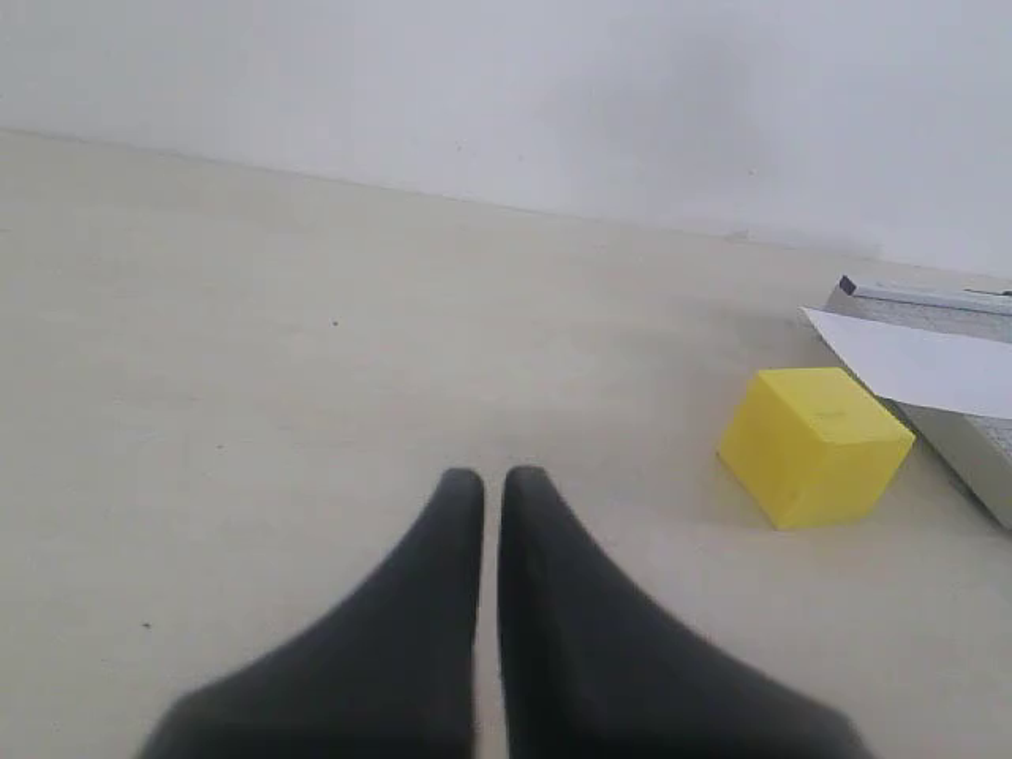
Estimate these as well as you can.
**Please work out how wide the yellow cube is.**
9.1cm

